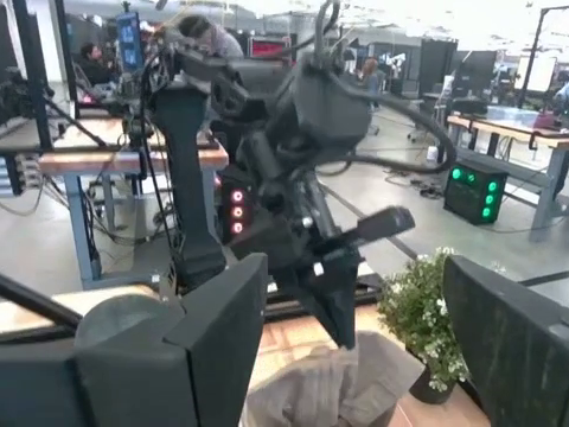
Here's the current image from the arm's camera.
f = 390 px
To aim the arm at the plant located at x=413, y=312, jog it 112 mm to the right and 243 mm down.
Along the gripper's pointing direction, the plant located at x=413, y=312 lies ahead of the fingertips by 328 mm.
